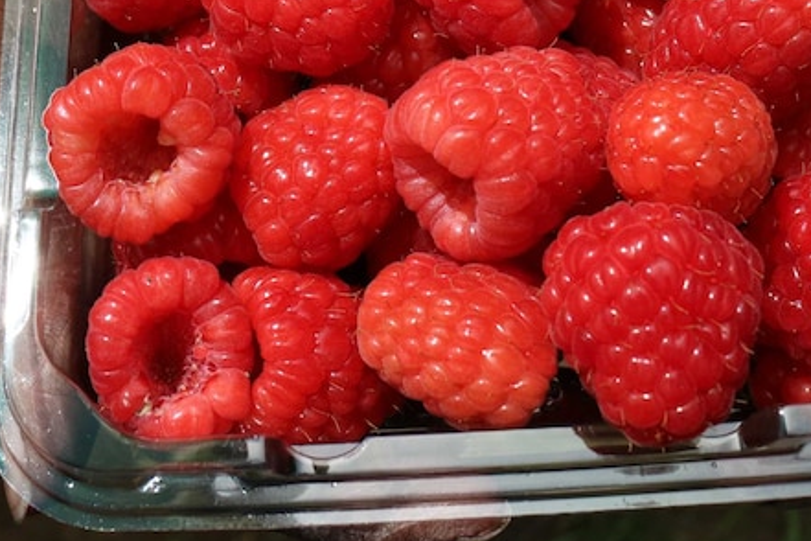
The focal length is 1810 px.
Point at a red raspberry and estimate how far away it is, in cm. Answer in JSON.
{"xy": [655, 315], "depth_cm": 19.8}
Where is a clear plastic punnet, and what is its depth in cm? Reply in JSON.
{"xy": [559, 444], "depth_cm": 20.4}
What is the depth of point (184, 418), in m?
0.207
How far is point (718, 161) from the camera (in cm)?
20.4
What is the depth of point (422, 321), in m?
0.205
